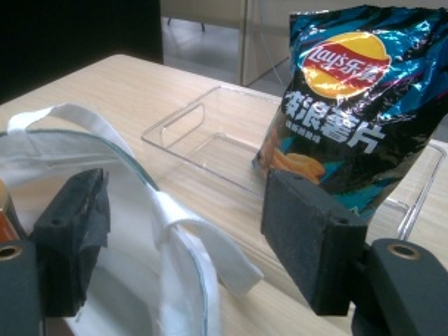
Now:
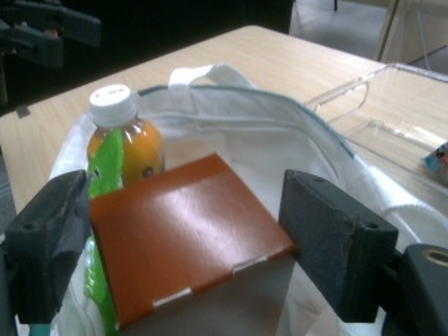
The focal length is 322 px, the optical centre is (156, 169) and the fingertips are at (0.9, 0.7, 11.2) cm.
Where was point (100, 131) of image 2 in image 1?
out of view
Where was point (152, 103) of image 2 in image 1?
[0, 149]
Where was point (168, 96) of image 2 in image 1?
[11, 141]
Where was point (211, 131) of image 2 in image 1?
[60, 168]
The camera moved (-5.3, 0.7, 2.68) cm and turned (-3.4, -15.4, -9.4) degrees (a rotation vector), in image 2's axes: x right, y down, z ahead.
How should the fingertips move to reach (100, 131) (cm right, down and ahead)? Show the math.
Match in image 1: out of view, so can't triangulate
Estimated depth ~ 23.0 cm
Right of the camera = (x - centre x) * depth / focal length = (100 - 156) * 23.0 / 322 = -4.0 cm
Down from the camera = (y - centre y) * depth / focal length = (131 - 169) * 23.0 / 322 = -2.7 cm
Offset = (right, down, depth) - fingertips = (-4.0, -2.7, 23.0) - (0.9, 0.7, 11.2) = (-4.9, -3.4, 11.8) cm
Between the fingers? no
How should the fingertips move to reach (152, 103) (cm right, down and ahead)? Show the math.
Match in image 1: (0, 149)
Lens distortion: small
Without the rotation = (0, 149) rotated by (3.4, 15.4, 9.4) degrees = (102, 116)
Disparity in x = 102 - 152 = -50 px
Pixels from centre = 102 - 156 = -54 px
Depth = (focal length * move right - pixels from centre * move ahead) / disparity = (322 * (-5.3) - (-54) * 2.68) / (-50) = (-1706.6 - (-144.72)) / (-50) = -1561.88 / (-50) = 31.2 cm
Right of the camera = (x - centre x) * depth / focal length = (152 - 156) * 31.2 / 322 = -0.4 cm
Down from the camera = (y - centre y) * depth / focal length = (103 - 169) * 31.2 / 322 = -6.4 cm
Offset = (right, down, depth) - fingertips = (-0.4, -6.4, 31.2) - (0.9, 0.7, 11.2) = (-1.3, -7.1, 20.0) cm
Between the fingers? no
